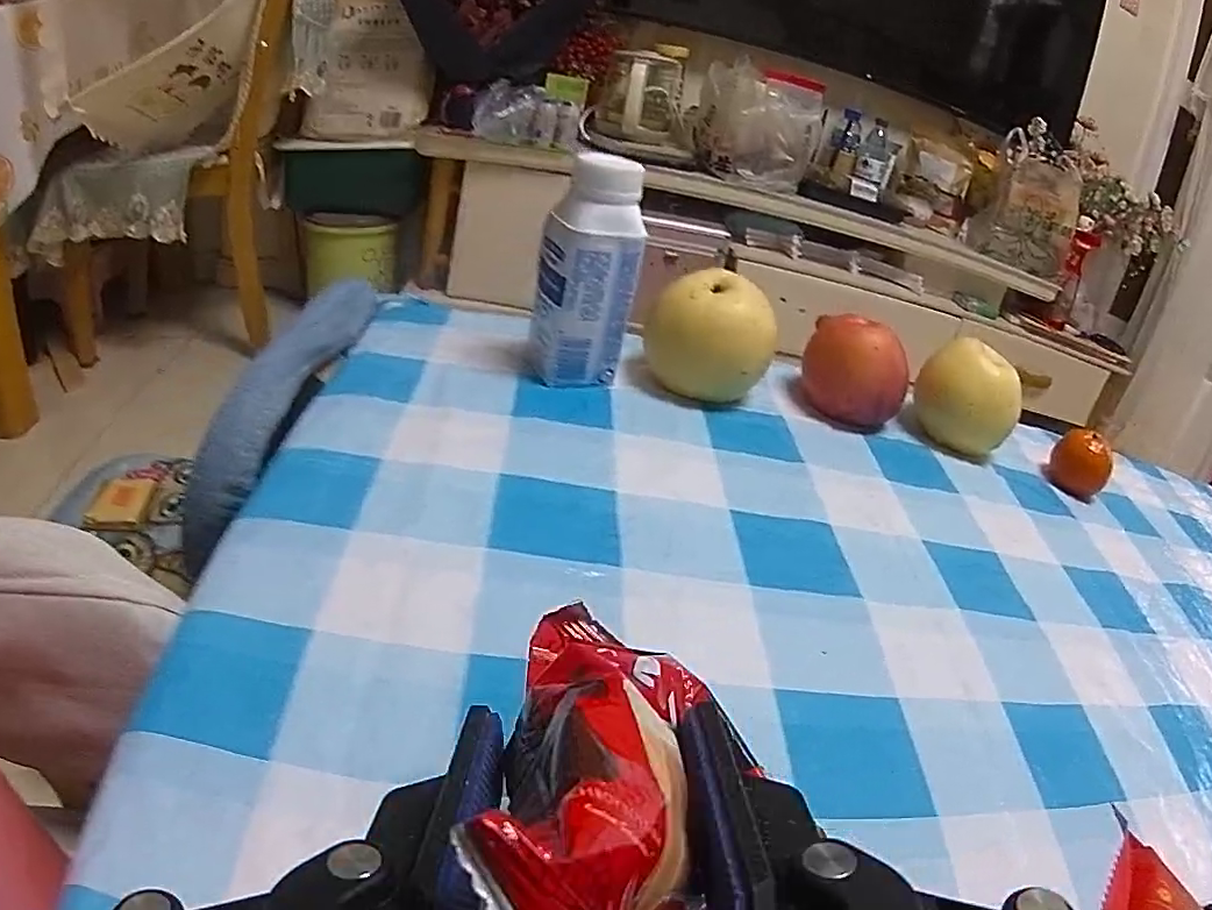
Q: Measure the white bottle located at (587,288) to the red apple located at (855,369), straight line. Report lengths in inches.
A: 6.9 inches.
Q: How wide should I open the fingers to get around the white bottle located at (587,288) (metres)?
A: 0.059 metres.
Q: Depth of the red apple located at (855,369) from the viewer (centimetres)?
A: 41.8 centimetres.
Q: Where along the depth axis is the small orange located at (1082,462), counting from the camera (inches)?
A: 17.1 inches.
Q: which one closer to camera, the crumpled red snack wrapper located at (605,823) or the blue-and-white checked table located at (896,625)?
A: The crumpled red snack wrapper.
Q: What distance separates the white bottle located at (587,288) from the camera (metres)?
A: 0.375 metres.
